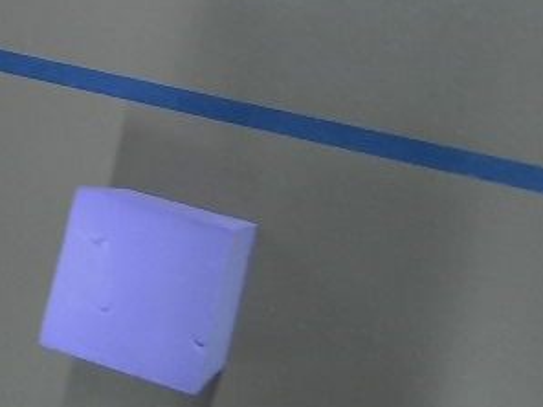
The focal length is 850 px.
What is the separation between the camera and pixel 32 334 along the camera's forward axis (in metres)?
0.376

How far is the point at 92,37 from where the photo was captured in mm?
372

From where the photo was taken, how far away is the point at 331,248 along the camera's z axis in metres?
0.361

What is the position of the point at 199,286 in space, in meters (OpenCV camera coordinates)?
(-0.026, 0.030, 0.306)

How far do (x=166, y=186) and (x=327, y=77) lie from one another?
0.275ft

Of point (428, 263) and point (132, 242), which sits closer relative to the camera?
point (132, 242)

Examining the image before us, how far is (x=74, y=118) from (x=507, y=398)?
214 mm

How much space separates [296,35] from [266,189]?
0.067 metres

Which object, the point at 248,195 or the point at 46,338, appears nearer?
the point at 46,338

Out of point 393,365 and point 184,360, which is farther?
point 393,365

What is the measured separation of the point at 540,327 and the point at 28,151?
22.7 cm

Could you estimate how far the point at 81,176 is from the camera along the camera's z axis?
0.373 metres

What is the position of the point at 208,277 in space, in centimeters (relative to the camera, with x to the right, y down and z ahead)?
(-2.3, 2.6, 30.6)

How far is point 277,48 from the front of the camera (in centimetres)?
36.2

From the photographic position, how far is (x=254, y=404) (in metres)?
0.365

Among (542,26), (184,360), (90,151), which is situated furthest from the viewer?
(90,151)

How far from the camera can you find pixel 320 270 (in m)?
0.361

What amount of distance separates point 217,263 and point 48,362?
11.7 cm

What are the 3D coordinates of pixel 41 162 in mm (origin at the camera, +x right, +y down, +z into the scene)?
(-104, -18, 375)

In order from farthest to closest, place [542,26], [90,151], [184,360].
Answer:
[90,151]
[542,26]
[184,360]

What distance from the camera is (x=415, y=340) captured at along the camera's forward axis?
0.357 meters

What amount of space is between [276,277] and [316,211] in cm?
3.3

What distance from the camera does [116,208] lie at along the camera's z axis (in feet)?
1.015
